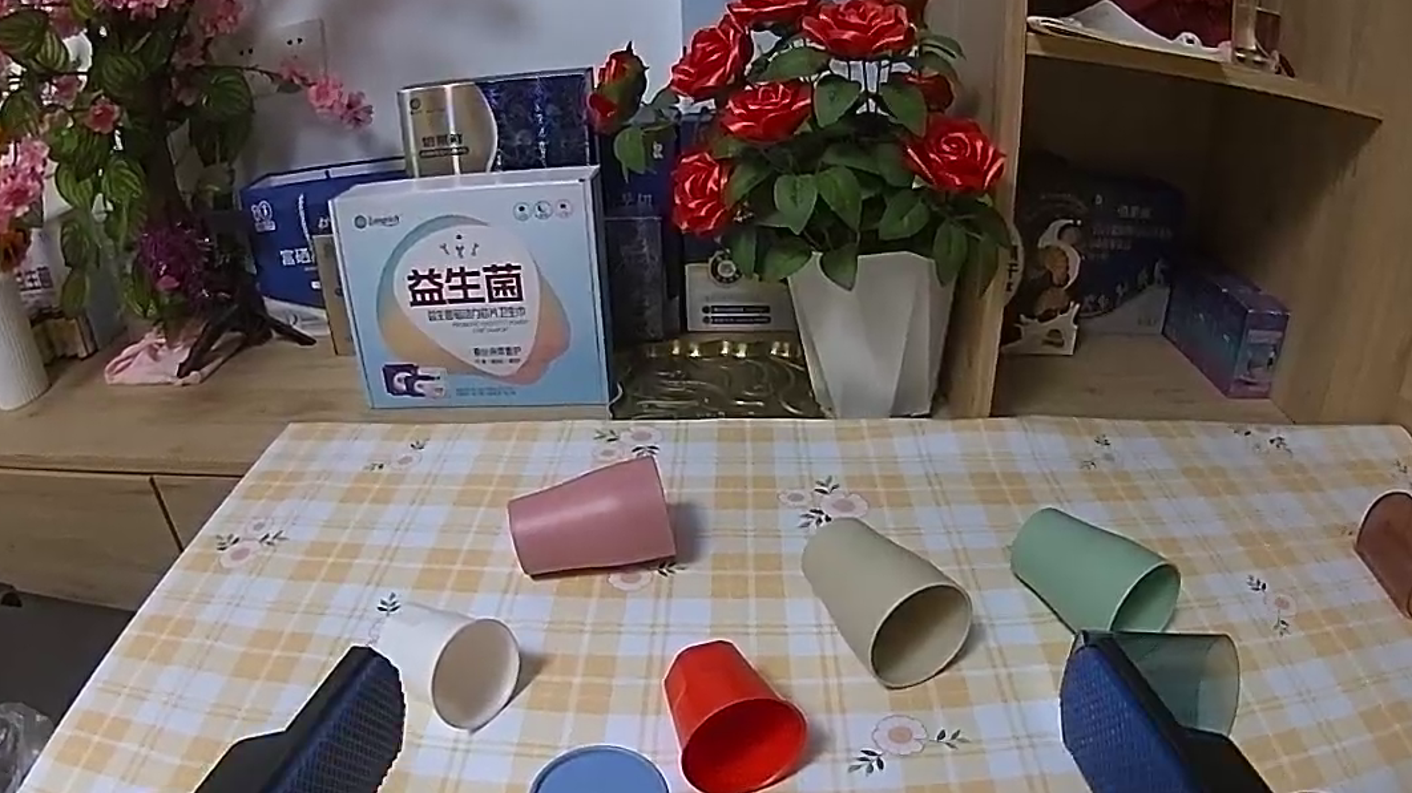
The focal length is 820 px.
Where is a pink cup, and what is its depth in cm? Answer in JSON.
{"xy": [602, 524], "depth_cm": 53.1}
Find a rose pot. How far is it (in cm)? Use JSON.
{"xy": [876, 343], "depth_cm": 72.9}
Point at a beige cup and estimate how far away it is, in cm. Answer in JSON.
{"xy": [854, 571], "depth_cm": 47.3}
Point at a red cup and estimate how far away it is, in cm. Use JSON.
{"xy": [743, 739], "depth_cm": 41.8}
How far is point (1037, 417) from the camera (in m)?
0.746
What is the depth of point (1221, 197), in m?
0.912
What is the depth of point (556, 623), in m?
0.514
